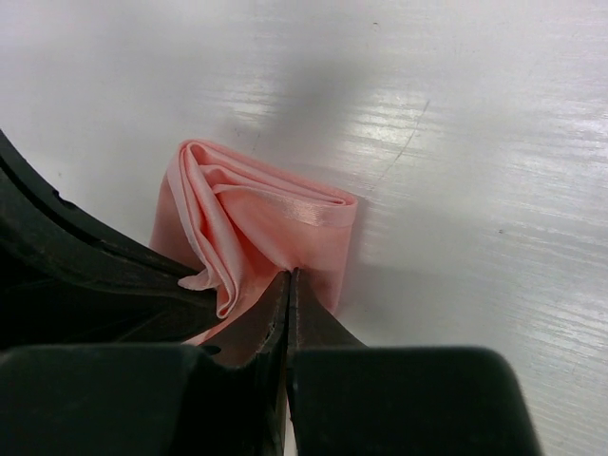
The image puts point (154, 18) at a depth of 6.4 in.
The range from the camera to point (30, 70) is 7.7 in.
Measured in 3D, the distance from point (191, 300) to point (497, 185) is 4.5 in.
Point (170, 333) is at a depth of 5.1 in.
